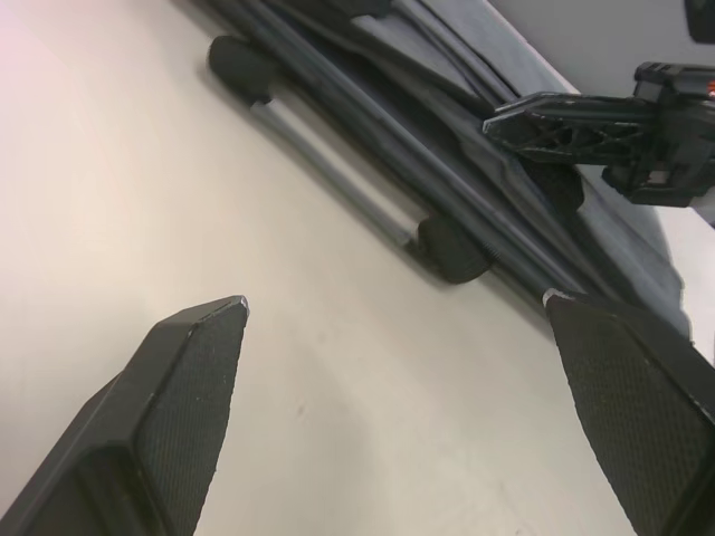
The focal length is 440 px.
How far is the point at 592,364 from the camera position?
0.265 feet

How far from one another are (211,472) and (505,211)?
0.19 meters

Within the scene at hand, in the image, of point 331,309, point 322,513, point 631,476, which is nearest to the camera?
point 631,476

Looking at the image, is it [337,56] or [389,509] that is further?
[337,56]

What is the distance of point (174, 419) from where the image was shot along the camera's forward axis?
6.4 centimetres

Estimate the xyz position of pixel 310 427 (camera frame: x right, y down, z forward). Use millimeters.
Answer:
(-15, 51, 139)

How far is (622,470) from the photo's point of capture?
0.07 metres

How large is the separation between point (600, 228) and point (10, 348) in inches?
9.74

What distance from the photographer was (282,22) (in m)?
0.21

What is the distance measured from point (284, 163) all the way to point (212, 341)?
0.474 ft

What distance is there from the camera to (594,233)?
0.732 ft

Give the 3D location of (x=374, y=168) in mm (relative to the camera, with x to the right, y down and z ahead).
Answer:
(9, -52, 233)

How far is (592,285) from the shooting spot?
0.23 metres

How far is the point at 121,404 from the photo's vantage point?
0.06 meters

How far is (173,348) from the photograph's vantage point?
0.07m

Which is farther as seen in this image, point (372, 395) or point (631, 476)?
point (372, 395)

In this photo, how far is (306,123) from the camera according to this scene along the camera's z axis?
0.23m

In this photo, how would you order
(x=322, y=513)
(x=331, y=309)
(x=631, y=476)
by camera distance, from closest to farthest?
1. (x=631, y=476)
2. (x=322, y=513)
3. (x=331, y=309)

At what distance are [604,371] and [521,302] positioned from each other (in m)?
0.17

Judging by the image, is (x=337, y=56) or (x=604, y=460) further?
(x=337, y=56)

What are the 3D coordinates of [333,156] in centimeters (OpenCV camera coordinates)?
(-1.3, -5.6, 22.6)

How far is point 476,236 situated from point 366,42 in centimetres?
11.2

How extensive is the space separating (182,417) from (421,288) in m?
0.15
